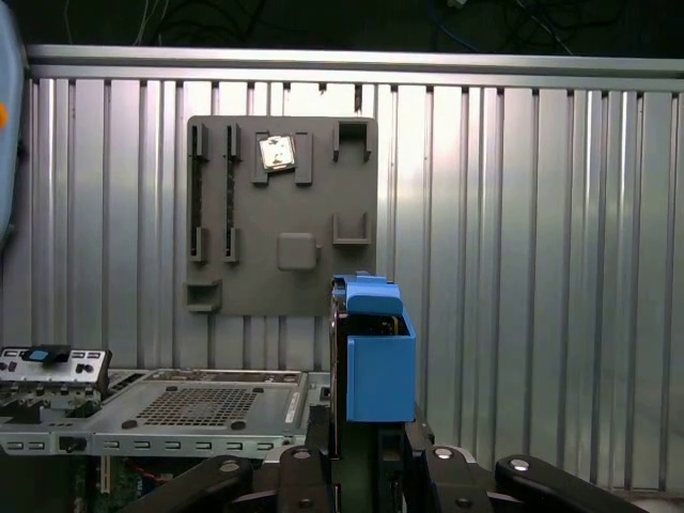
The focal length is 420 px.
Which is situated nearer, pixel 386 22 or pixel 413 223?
pixel 413 223

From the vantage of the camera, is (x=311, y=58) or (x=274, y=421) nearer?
(x=274, y=421)

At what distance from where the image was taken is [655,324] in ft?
1.572

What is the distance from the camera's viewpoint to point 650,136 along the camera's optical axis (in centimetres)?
47.7

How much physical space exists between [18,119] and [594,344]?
2.220ft

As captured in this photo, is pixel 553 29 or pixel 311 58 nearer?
pixel 311 58

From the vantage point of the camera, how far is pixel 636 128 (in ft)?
1.569

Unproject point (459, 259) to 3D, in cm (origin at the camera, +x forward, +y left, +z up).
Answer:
(47.7, -13.2, 0.3)

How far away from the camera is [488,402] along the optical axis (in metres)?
0.478

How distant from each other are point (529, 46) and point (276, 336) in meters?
1.314

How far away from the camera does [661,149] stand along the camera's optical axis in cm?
47.8

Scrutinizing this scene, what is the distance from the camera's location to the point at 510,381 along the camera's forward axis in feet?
1.567

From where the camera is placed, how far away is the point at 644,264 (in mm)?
479

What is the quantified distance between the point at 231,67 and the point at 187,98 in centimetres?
6.0

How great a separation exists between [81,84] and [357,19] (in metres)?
1.067

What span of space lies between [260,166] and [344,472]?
1.244ft

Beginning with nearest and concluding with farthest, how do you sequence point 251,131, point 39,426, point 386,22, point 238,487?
point 238,487, point 39,426, point 251,131, point 386,22

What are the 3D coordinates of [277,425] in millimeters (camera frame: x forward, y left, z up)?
(319, 49, -124)

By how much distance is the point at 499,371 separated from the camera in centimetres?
47.8

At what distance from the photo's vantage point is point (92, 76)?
46.7cm

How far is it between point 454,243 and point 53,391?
0.409m

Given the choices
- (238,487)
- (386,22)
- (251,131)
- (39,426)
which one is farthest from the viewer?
(386,22)

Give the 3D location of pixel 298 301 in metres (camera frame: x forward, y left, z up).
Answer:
(0.468, 0.048, -0.044)
